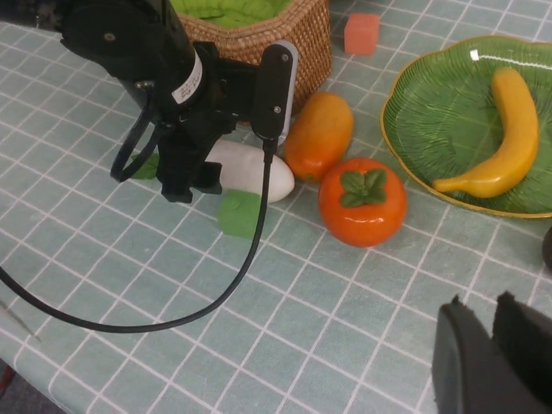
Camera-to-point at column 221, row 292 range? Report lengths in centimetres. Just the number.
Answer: 50.0
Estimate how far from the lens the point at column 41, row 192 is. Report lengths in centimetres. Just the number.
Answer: 61.0
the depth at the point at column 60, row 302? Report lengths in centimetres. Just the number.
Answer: 51.9
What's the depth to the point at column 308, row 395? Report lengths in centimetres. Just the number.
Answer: 43.4
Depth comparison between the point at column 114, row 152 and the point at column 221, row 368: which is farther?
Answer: point at column 114, row 152
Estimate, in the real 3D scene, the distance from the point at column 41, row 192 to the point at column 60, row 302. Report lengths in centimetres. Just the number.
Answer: 15.5
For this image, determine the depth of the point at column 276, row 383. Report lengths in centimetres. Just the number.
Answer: 44.3
